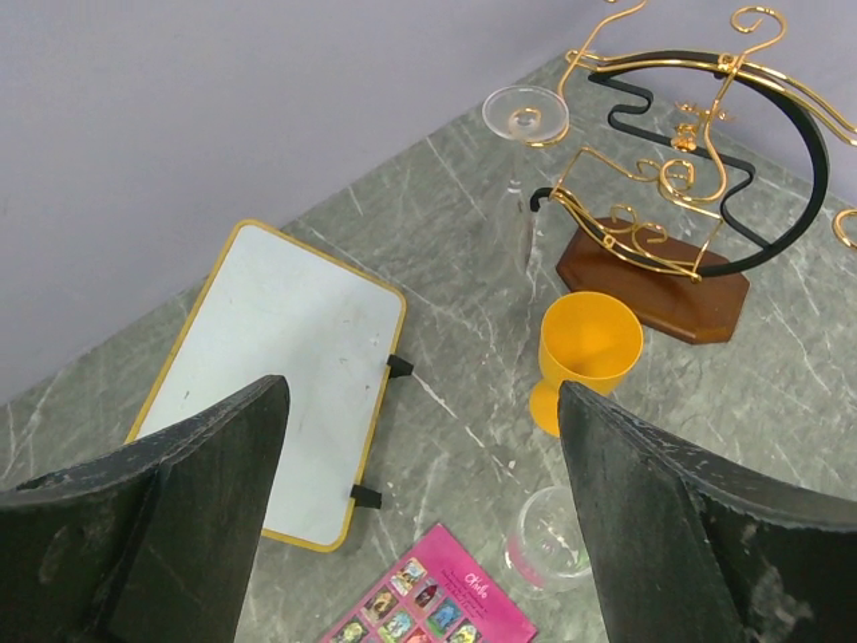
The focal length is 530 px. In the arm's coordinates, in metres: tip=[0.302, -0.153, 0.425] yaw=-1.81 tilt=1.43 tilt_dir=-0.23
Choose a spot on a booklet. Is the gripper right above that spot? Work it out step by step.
Booklet: at (435, 595)
Where the gripper would land: (460, 571)
Gap right in the image ≈ -0.024 m
Gap up in the image ≈ -0.020 m
Image right, in the arm's axes = (cos(yaw), sin(yaw)) = (cos(-1.81), sin(-1.81)) = (-0.237, -0.972)
Image up, in the arm's axes = (-sin(yaw), cos(yaw)) = (0.972, -0.237)
Move = gap right × image right + gap up × image up = -0.024 × (-0.237, -0.972) + (-0.020) × (0.972, -0.237) = (-0.014, 0.028) m
New position = tip + move = (0.302, -0.153) + (-0.014, 0.028) = (0.288, -0.125) m
Length of the move = √((-0.014)² + 0.028²) = 0.031 m
Lined up (within 0.02 m)? 0.031 ≥ 0.02, so no
